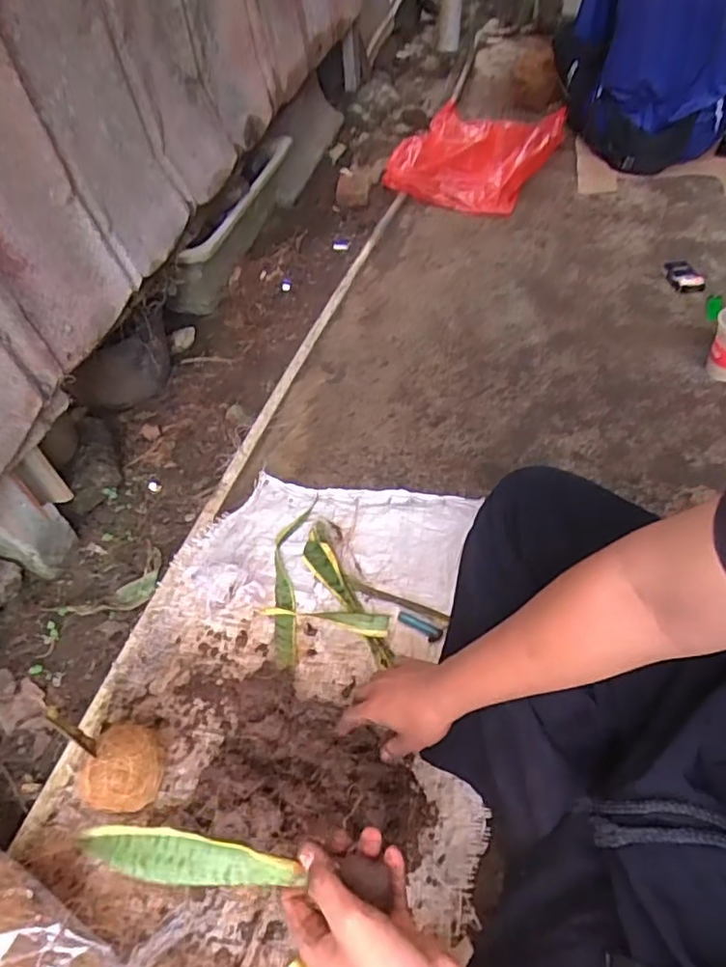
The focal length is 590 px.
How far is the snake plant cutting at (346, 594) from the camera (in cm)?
79.4
